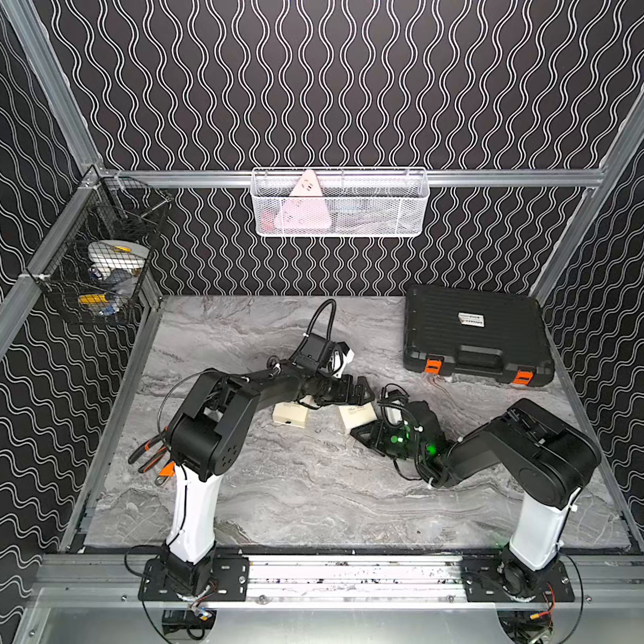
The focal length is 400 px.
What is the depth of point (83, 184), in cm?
91.1
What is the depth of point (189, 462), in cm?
57.3
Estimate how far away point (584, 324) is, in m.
1.035
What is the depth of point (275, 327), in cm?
116.1
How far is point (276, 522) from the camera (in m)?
0.830
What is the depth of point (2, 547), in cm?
67.7
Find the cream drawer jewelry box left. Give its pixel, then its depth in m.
(284, 412), 0.955 m
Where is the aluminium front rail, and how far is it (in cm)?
(616, 582), 77.3 cm
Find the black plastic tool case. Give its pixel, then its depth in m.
(447, 331), 1.065 m
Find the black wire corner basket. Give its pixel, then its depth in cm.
(95, 268), 84.5 cm
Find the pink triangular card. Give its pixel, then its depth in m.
(307, 209), 0.878 m
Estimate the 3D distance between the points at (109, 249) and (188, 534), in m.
0.562
